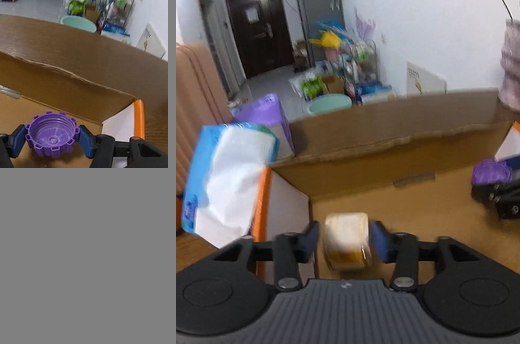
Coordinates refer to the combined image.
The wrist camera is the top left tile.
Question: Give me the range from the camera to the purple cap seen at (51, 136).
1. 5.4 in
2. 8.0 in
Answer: 1

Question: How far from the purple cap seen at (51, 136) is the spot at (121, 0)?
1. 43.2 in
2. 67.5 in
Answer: 2

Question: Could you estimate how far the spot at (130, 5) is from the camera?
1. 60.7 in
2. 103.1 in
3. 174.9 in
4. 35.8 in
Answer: 1

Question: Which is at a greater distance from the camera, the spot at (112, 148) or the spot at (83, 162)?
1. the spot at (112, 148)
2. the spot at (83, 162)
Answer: 2

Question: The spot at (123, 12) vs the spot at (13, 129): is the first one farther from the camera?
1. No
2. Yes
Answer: 2

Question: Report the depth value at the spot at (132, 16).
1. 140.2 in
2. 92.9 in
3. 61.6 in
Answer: 3

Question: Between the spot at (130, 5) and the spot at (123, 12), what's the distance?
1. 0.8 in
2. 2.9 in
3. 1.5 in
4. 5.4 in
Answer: 4

